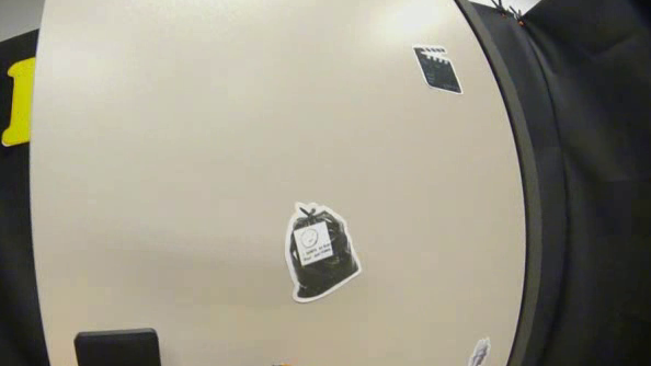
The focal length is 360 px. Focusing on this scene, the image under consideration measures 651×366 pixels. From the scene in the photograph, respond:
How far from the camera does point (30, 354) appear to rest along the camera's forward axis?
20.68 inches

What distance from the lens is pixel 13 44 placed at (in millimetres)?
678

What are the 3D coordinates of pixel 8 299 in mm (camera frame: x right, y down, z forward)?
(-705, 306, 541)

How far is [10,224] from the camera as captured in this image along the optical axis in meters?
0.58

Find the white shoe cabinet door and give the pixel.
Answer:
[241,175]

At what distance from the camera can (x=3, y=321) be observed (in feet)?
1.72

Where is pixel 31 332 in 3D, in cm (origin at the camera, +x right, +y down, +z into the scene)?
(-63.8, 39.3, 54.1)

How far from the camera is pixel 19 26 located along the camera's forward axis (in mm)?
741

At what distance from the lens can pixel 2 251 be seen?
1.853 ft

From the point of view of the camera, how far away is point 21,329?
53.5cm

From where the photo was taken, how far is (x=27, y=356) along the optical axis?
52.2 centimetres
